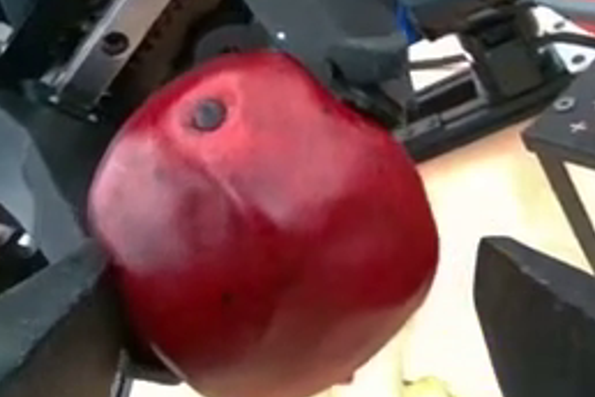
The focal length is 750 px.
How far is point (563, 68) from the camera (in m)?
0.555
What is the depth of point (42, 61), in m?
0.163
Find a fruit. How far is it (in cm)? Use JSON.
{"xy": [259, 213], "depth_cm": 9.0}
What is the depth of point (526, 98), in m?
0.559
